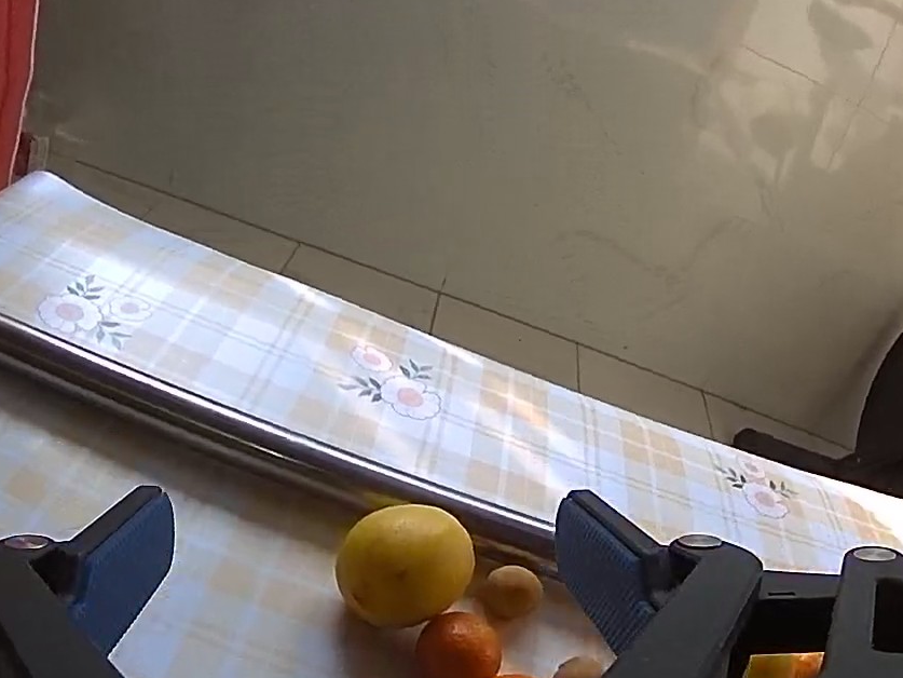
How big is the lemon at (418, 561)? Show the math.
Real size: about 6.1 cm
Edge pixels: (336, 582), (471, 548)
Size in the image = sqrt((471 - 336)^2 + (582 - 548)^2) = 139 px
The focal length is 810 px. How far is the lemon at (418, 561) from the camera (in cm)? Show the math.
Depth = focal length * real size / size in the image = 810 * 6.1 / 139 = 35.5 cm
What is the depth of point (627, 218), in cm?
145.8
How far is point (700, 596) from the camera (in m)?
0.09
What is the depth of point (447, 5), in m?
1.35
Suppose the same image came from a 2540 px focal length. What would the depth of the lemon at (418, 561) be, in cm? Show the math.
Depth = focal length * real size / size in the image = 2540 * 6.1 / 139 = 111.5 cm
